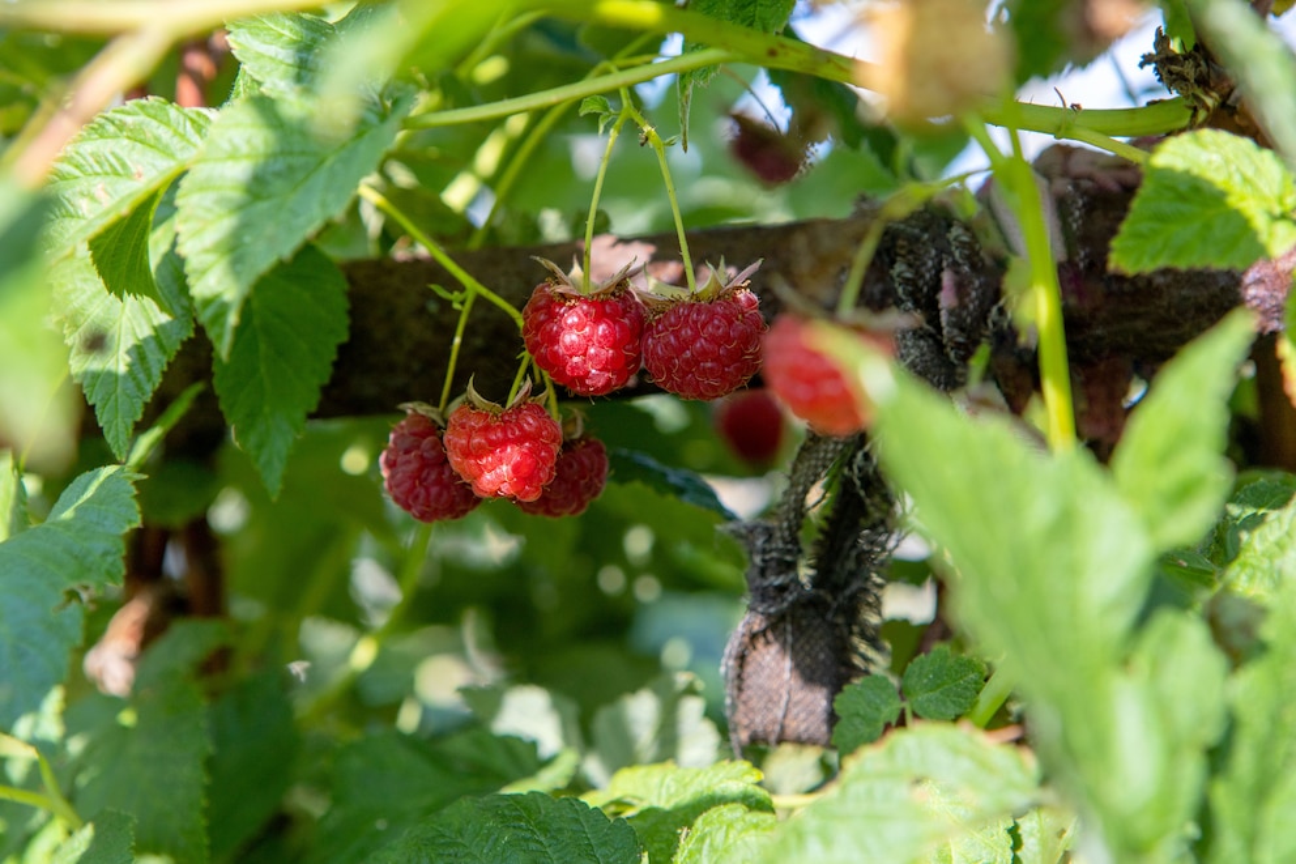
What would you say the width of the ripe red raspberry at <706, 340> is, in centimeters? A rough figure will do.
about 2 centimeters
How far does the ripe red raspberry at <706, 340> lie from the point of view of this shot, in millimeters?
about 282 millimeters
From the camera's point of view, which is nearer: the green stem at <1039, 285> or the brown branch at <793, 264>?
the green stem
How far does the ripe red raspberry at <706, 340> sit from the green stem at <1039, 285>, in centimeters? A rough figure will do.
about 7 centimeters
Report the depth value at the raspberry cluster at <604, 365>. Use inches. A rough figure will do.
about 11 inches
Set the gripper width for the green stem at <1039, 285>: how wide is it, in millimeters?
about 3 millimeters
